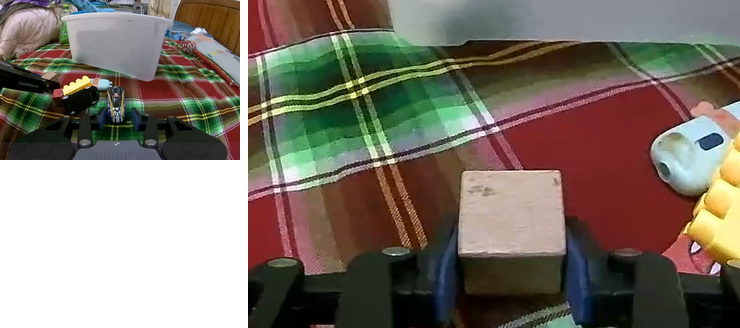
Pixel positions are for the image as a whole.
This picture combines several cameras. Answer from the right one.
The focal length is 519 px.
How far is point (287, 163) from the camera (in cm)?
18.3
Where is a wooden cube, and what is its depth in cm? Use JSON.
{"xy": [511, 223], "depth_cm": 12.9}
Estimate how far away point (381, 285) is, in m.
0.09
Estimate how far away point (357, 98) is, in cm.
20.9
